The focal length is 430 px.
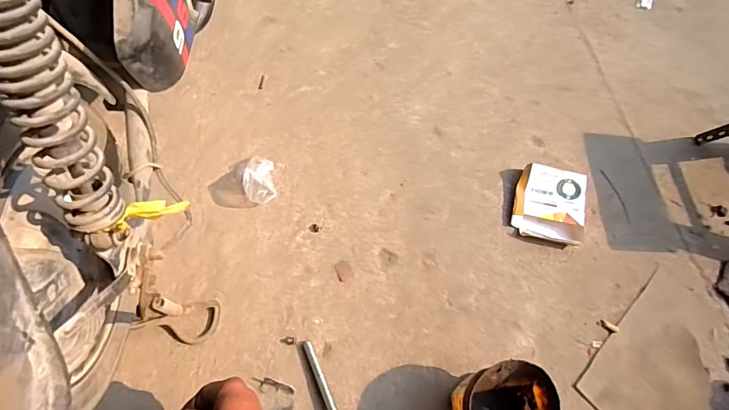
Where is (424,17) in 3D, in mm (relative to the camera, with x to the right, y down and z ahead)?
(137, -430, 975)

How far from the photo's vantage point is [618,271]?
76.8cm

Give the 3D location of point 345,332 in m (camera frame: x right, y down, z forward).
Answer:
(-0.030, 0.202, 0.675)

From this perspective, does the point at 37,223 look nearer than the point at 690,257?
Yes

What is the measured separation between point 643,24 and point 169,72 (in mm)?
1054

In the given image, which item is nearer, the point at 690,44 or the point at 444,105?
the point at 444,105

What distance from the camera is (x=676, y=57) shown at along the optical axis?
0.953m

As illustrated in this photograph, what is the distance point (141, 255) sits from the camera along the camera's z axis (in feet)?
1.492

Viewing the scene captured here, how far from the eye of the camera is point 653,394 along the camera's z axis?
0.678 meters

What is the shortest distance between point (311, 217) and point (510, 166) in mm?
401

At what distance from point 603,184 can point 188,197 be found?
77.5cm

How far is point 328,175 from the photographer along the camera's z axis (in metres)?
0.787

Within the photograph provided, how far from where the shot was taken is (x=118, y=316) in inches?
22.09

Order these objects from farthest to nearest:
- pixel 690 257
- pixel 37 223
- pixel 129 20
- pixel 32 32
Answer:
pixel 690 257
pixel 129 20
pixel 37 223
pixel 32 32

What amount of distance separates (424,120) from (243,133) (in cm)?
35.7

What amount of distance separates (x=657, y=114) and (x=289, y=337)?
85.6 centimetres

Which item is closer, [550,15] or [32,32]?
[32,32]

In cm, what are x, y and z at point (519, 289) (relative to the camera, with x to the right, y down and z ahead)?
(27.1, 14.8, 74.3)

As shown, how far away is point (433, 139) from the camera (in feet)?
2.775

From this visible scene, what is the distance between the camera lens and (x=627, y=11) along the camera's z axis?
1.020 meters

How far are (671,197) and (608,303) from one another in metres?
0.261

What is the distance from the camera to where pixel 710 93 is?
91.8 cm

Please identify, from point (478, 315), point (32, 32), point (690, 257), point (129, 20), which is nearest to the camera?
point (32, 32)
